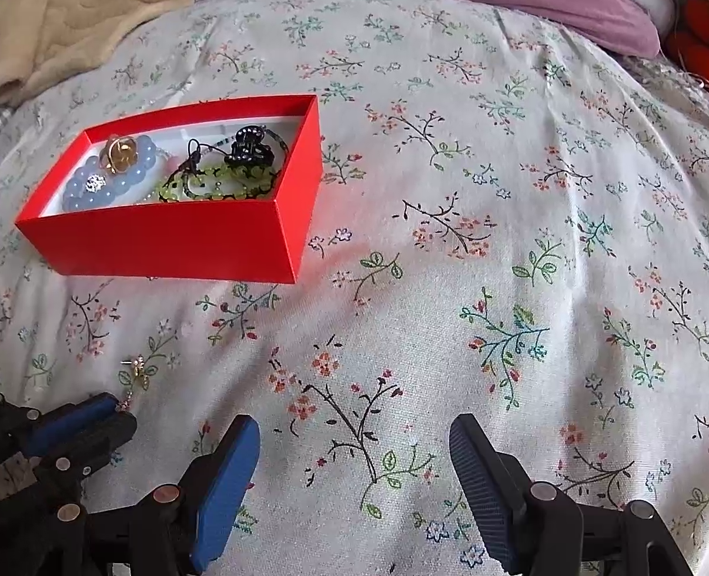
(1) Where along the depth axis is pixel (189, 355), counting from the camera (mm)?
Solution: 160 mm.
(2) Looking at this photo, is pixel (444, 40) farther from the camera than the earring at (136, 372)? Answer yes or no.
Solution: Yes.
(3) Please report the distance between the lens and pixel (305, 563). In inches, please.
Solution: Somewhere near 4.3 in.
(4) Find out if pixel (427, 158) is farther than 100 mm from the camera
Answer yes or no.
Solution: Yes.
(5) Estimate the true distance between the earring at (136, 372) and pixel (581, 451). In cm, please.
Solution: approx 21.7 cm
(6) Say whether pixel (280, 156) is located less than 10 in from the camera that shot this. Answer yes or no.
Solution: Yes.
